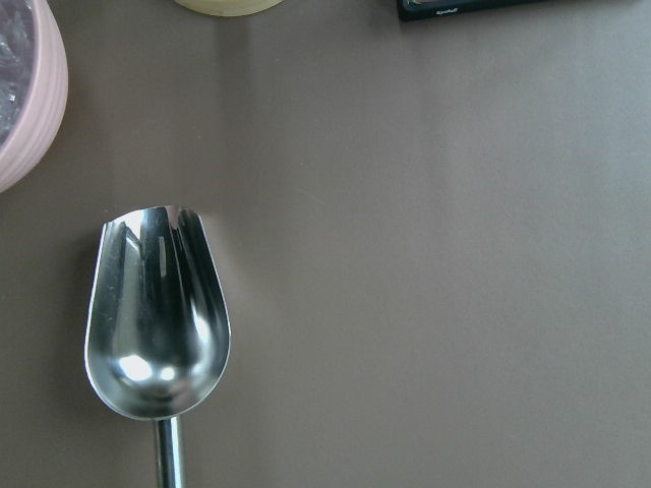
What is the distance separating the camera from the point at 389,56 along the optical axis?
0.35 metres

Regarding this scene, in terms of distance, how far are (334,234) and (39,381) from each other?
0.24 meters

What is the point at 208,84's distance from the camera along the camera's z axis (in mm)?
352

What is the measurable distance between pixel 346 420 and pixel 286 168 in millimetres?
193

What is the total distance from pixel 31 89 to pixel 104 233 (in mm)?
104

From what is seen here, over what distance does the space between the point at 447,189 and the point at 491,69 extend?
97 mm

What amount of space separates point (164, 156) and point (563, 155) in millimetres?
300

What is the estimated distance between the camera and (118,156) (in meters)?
0.35

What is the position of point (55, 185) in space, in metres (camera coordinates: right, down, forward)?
(-0.202, -0.042, 0.349)

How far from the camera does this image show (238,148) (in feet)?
1.15

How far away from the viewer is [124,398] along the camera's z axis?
0.31m

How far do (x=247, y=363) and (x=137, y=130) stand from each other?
19.2cm

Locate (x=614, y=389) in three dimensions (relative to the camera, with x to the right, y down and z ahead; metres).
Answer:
(0.217, 0.111, 0.353)

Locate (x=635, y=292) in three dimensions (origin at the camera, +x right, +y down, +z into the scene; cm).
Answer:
(23.3, 3.8, 35.5)

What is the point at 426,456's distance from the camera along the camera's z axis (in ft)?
1.15

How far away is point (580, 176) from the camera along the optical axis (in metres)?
0.35

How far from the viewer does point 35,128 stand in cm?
27.0

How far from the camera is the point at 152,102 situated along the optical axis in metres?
0.35
